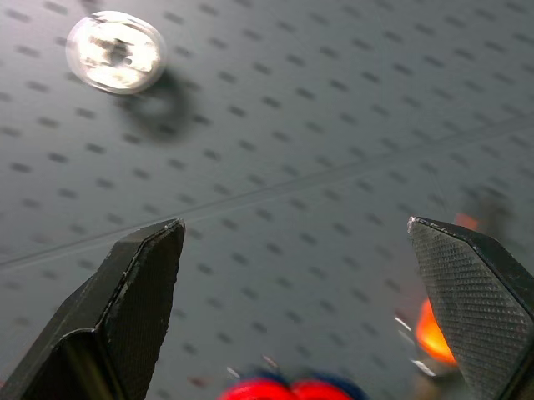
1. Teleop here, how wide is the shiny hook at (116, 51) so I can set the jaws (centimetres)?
about 6.6 cm
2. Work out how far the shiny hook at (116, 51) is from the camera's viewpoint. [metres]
about 0.217 m
